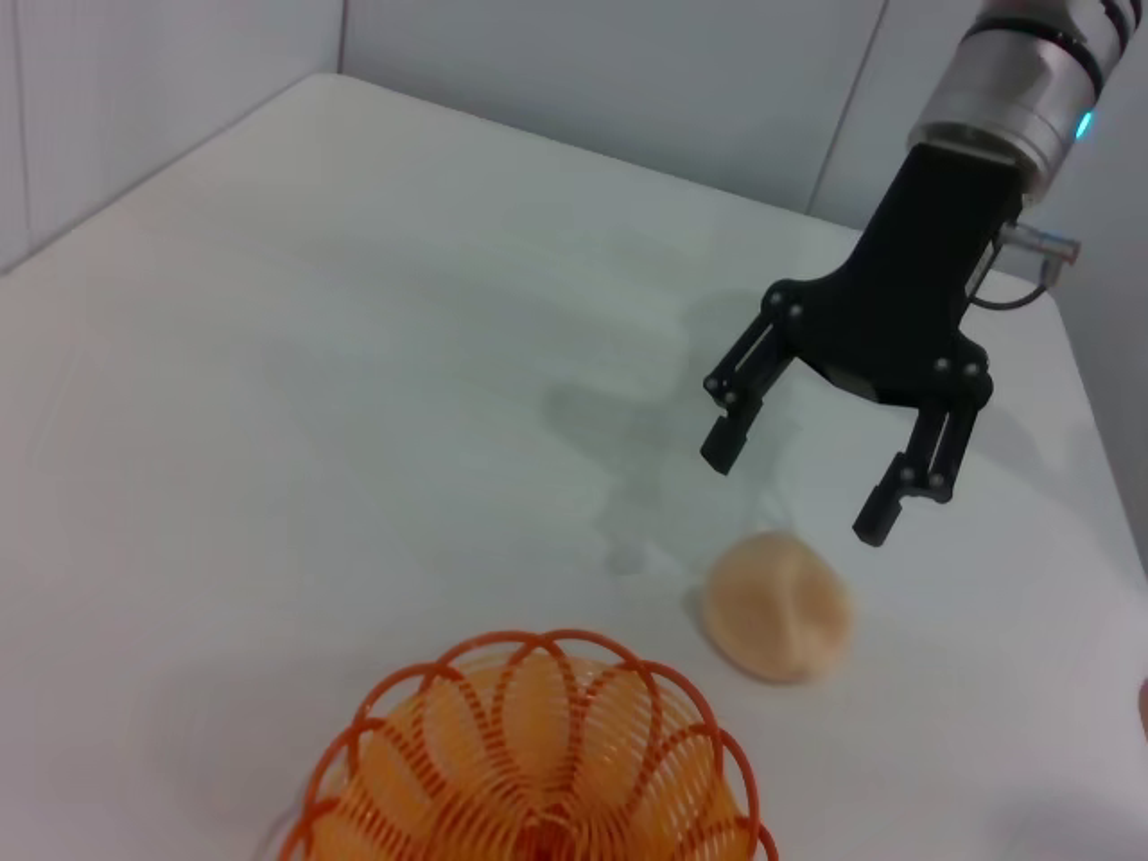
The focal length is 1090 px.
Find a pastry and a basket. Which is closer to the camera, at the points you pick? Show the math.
Pastry: pixel (775, 608), depth ≈ 44.3 cm
Basket: pixel (540, 736), depth ≈ 38.0 cm
Comparison: 38.0 < 44.3
Closer: basket
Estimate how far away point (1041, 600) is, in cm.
52.8
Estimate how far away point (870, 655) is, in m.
0.470
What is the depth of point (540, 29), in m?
0.834
